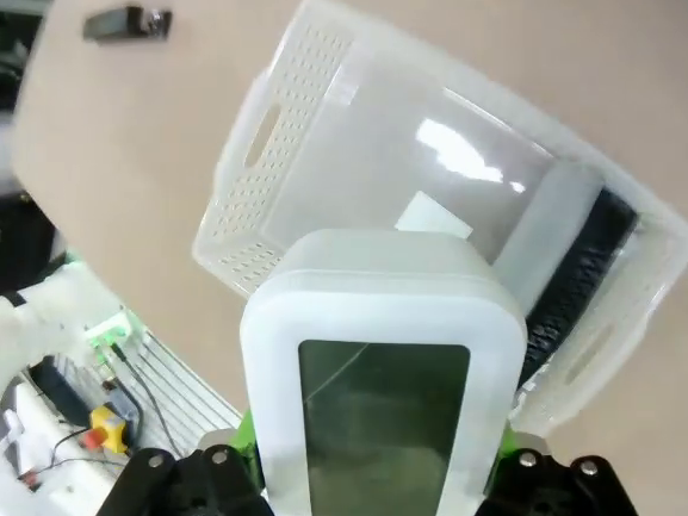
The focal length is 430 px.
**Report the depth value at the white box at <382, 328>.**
8.9 cm

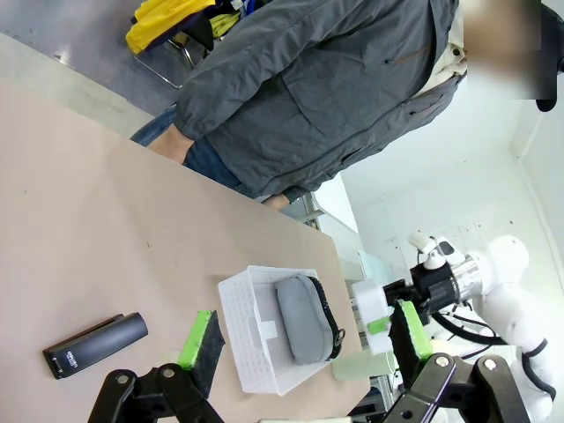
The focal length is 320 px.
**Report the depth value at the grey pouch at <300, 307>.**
64.3 cm

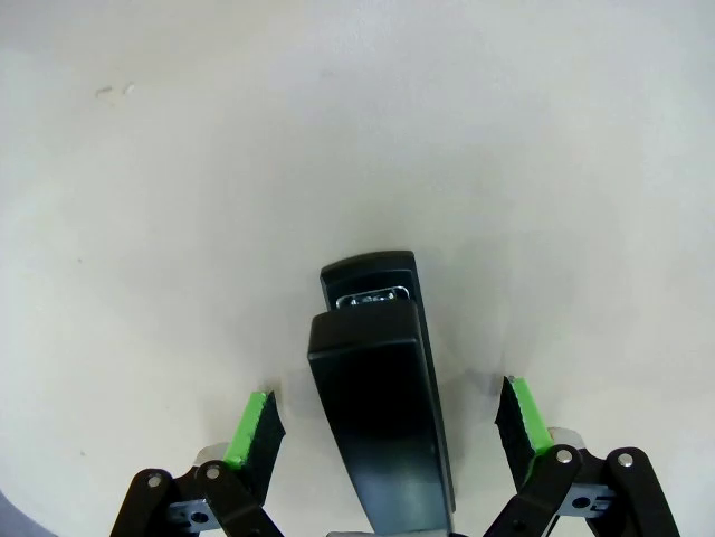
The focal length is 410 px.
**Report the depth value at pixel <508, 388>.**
13.1 cm

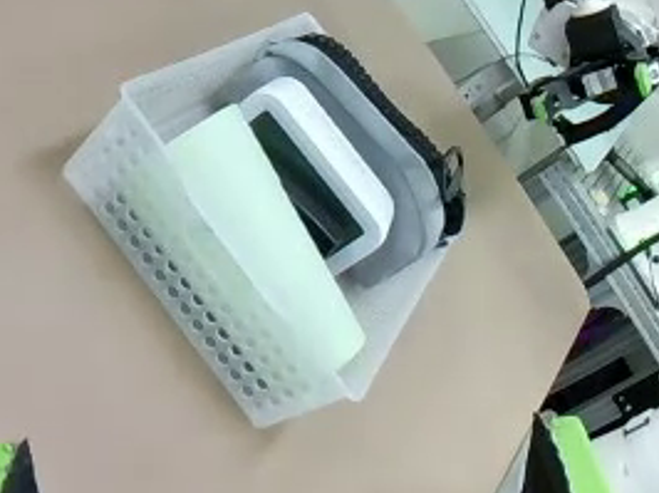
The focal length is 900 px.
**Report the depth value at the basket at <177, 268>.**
49.5 cm

